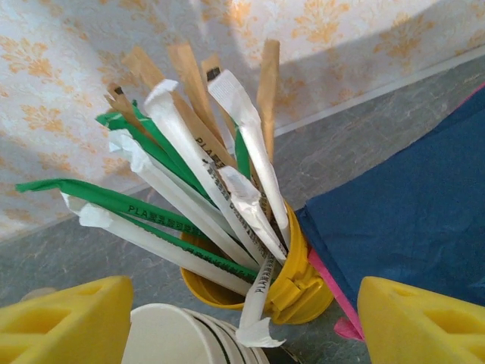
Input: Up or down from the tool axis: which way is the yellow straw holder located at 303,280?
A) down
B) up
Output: A)
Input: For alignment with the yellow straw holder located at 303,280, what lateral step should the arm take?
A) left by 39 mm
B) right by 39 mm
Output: B)
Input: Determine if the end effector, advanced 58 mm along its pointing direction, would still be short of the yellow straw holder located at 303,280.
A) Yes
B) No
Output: A)
